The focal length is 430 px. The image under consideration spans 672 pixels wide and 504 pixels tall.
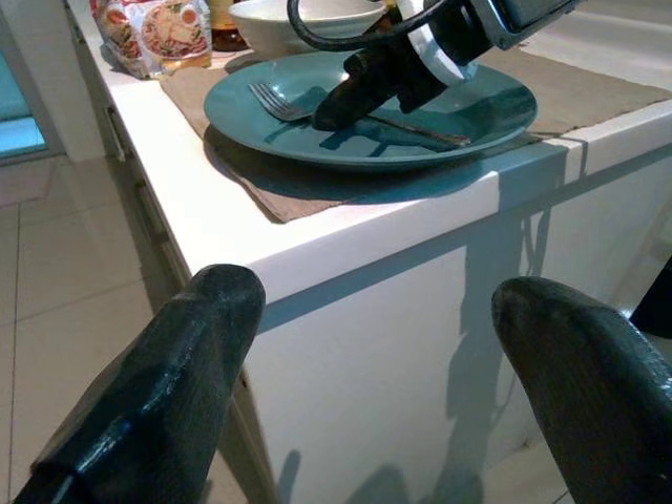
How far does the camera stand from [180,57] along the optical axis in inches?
17.61

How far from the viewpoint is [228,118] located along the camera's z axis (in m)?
0.287

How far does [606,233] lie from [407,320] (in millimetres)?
271

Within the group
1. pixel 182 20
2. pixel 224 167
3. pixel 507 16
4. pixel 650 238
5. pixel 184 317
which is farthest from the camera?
pixel 650 238

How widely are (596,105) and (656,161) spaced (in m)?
0.127

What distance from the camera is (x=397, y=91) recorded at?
26.2cm

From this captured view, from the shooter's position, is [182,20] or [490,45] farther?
[182,20]

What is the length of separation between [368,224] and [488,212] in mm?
105

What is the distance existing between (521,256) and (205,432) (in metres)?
0.373

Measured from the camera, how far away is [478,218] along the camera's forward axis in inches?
11.63

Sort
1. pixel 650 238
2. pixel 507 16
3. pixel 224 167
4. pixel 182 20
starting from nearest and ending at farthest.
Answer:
1. pixel 507 16
2. pixel 224 167
3. pixel 182 20
4. pixel 650 238

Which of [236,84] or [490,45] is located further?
[236,84]

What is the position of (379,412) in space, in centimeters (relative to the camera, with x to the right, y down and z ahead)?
(4.0, 16.0, 42.9)

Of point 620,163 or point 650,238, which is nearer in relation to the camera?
point 620,163

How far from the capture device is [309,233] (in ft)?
0.758

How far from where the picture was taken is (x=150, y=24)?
0.420 metres

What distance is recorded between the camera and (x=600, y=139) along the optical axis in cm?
32.2

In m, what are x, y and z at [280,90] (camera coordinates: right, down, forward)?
(-0.048, -0.134, 0.352)

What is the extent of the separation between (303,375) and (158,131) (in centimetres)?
22.5

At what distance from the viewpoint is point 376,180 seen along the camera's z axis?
0.879 feet

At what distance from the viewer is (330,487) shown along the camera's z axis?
18.86 inches

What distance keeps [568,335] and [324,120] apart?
0.267 meters

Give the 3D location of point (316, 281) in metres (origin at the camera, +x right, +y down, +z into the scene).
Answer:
(-0.013, 0.017, 0.245)
